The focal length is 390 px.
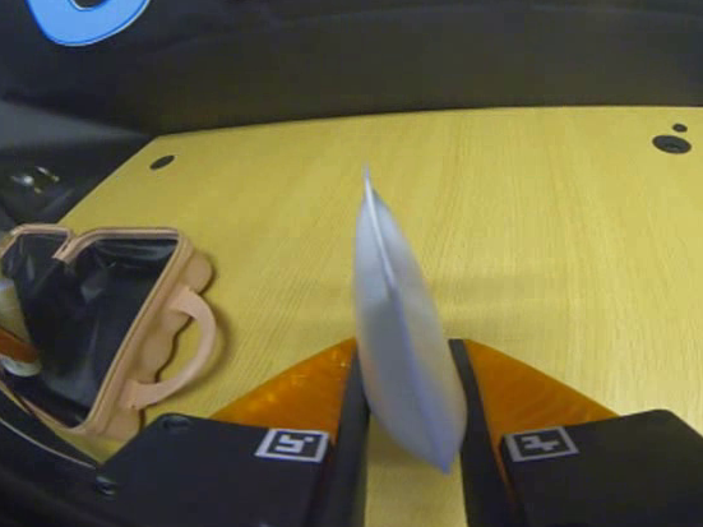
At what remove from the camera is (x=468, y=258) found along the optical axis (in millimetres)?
348

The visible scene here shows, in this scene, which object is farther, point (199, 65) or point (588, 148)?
point (199, 65)

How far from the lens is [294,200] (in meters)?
0.483

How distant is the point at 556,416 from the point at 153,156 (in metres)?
0.872

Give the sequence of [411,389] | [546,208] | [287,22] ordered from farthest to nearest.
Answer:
[287,22]
[546,208]
[411,389]

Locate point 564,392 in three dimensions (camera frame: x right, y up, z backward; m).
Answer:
(0.061, -0.046, -0.096)

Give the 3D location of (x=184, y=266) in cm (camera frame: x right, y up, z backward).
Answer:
(-16.8, -0.8, -36.0)

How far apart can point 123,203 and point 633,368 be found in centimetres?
78.7

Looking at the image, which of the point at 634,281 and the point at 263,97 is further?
the point at 263,97

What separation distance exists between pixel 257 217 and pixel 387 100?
312 mm

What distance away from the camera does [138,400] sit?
271 mm

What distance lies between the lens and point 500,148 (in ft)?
1.500

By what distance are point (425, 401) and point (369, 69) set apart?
578mm

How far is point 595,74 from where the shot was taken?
43.0 centimetres

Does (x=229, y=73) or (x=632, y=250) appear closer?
(x=632, y=250)

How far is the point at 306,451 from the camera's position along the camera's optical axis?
74 millimetres

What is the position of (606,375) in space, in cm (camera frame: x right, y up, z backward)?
(18.4, -10.4, -22.9)

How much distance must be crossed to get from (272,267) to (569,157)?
0.386 m

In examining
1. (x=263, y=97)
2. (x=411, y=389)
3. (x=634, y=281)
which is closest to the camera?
(x=411, y=389)

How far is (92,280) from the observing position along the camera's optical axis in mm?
431

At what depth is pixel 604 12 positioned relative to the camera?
0.327 meters

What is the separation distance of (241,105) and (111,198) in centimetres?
34.4

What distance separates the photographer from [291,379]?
0.390 ft
